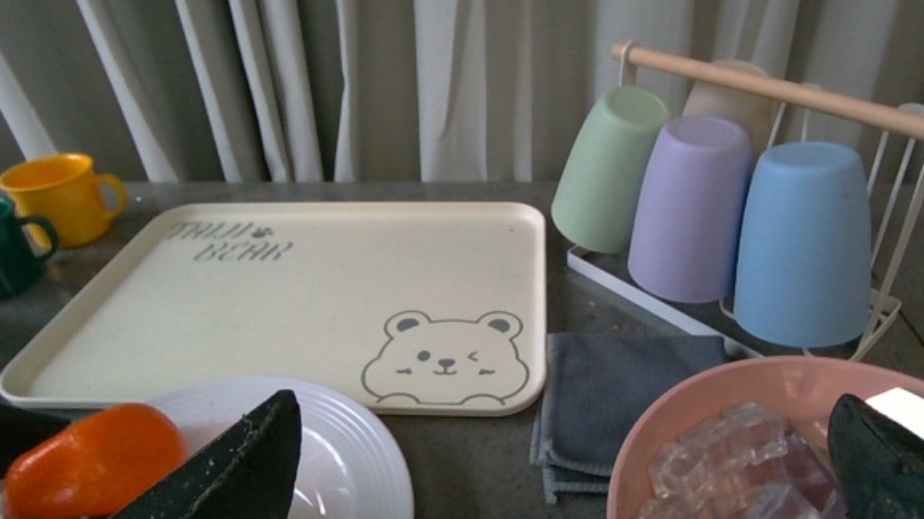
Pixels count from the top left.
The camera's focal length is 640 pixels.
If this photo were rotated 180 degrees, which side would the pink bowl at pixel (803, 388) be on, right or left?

left

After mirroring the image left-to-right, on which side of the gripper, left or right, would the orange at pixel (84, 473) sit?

right

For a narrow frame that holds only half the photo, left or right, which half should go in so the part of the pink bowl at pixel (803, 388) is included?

right

